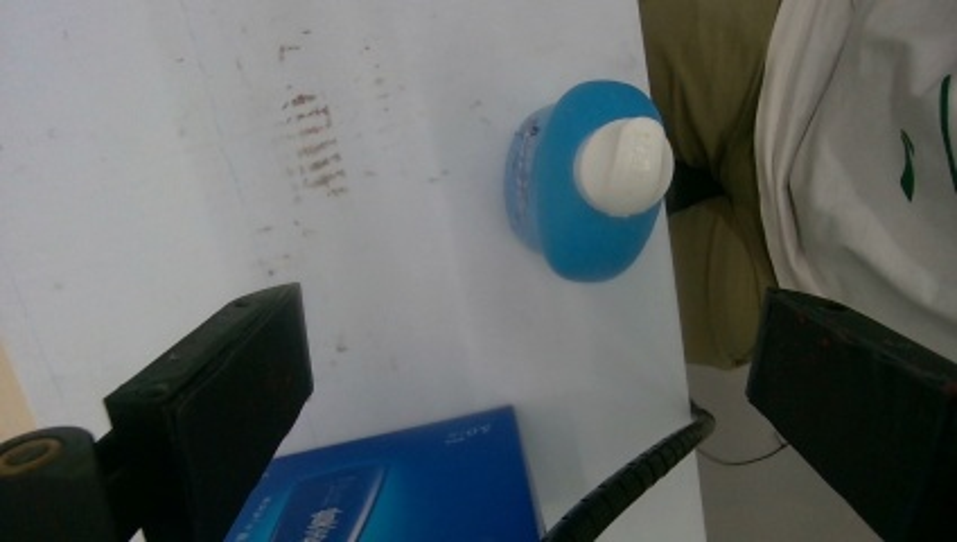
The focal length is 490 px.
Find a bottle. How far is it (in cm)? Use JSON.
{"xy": [592, 193], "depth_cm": 17.2}
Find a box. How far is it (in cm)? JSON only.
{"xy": [396, 484], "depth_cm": 32.0}
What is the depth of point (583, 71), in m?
0.344
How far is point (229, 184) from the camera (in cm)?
34.9
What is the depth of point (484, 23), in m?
0.336
